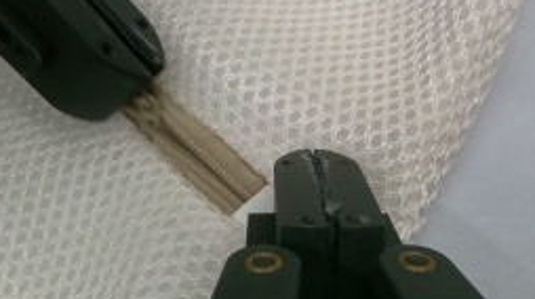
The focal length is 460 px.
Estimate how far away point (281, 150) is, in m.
0.11
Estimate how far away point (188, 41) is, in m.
0.13
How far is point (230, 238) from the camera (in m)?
0.10
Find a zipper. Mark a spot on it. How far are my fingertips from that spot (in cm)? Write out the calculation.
Where the fingertips would meet: pixel (321, 211), depth ~ 11.2 cm
Zipper: pixel (192, 150), depth ~ 12.0 cm
Ahead = object depth - fingertip depth = 12.0 - 11.2 = 0.8 cm
Right of the fingertips ~ -3.3 cm
Down from the fingertips ~ -1.5 cm
Distance = sqrt(ahead**2 + right**2 + down**2) = sqrt(0.8**2 + (-3.3)**2 + (-1.5)**2) = 3.7 cm
